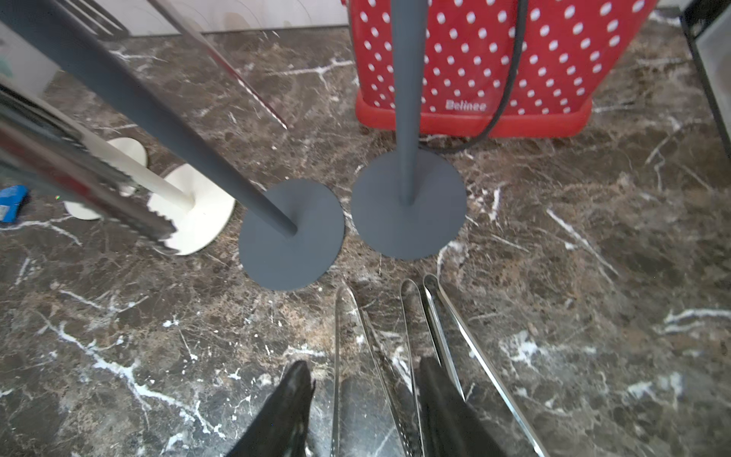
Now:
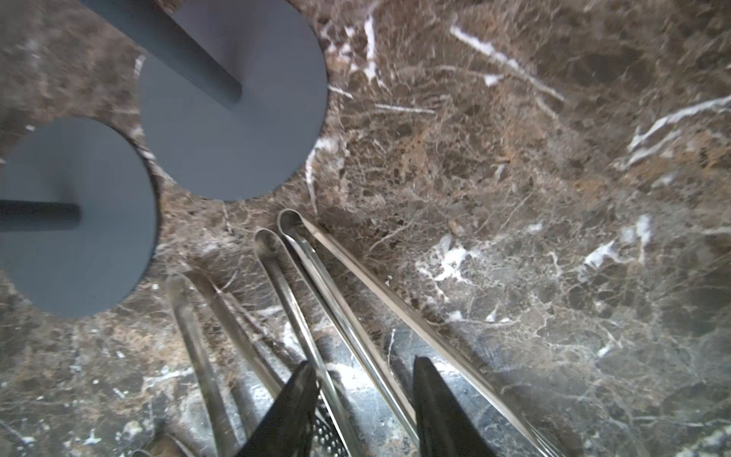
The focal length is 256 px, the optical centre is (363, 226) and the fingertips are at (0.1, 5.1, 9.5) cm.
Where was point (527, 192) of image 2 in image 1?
[587, 323]
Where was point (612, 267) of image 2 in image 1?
[650, 402]
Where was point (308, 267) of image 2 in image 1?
[432, 314]
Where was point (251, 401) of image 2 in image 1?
[355, 394]
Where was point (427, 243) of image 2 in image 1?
[510, 331]
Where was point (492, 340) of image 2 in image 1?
[547, 423]
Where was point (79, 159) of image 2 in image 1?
[307, 202]
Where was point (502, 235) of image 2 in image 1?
[565, 345]
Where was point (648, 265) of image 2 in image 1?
[681, 413]
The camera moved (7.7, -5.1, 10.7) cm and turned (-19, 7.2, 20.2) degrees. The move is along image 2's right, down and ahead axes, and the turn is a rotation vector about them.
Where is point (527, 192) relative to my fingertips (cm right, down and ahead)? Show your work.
In image 1: (587, 323)
Lens distortion: small, but non-square pixels can throw off triangulation
Estimated depth ≈ 16.4 cm
Right of the camera ≈ 10.5 cm
Down from the camera ≈ -2.0 cm
From the fingertips = (right, down, depth) − fingertips = (10.5, -2.0, 16.4) − (0.1, 5.1, 9.5) = (10.4, -7.1, 6.9) cm
If I closed now, would that point be between the fingertips? no
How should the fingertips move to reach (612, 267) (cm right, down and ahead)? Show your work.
In image 1: (650, 402)
Lens distortion: small, but non-square pixels can throw off triangulation
Estimated depth ≈ 15.9 cm
Right of the camera ≈ 15.5 cm
Down from the camera ≈ 2.4 cm
From the fingertips = (right, down, depth) − fingertips = (15.5, 2.4, 15.9) − (0.1, 5.1, 9.5) = (15.4, -2.7, 6.4) cm
If I closed now, would that point be between the fingertips? no
